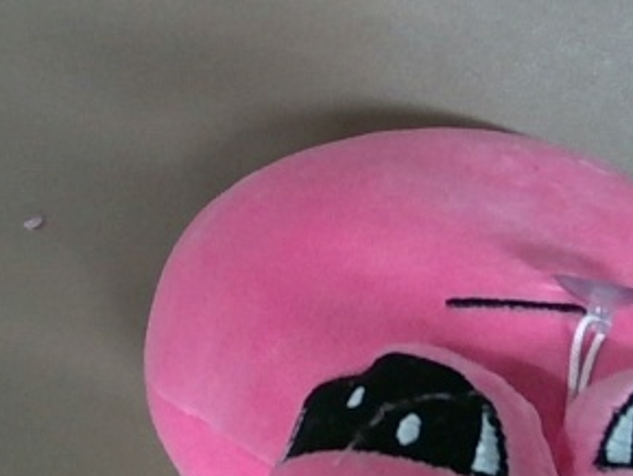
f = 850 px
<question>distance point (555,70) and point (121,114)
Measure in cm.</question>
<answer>approx. 16.0 cm</answer>
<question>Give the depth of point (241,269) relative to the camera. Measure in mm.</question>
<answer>approx. 221 mm</answer>
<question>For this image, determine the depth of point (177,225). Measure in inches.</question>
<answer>approx. 12.8 in</answer>
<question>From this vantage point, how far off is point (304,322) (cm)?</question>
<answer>approx. 20.0 cm</answer>
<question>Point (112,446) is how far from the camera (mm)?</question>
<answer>approx. 352 mm</answer>
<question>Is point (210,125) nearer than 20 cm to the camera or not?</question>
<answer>no</answer>
